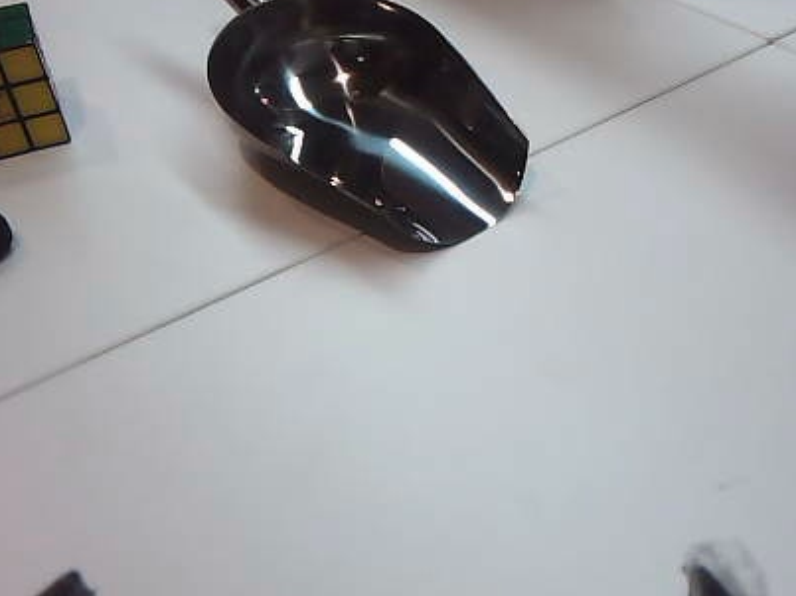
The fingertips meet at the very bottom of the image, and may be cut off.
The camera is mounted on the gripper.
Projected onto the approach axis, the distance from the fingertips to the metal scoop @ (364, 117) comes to 344 mm.
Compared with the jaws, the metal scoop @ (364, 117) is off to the left.
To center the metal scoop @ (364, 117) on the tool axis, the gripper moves 54 mm to the left and 102 mm down.
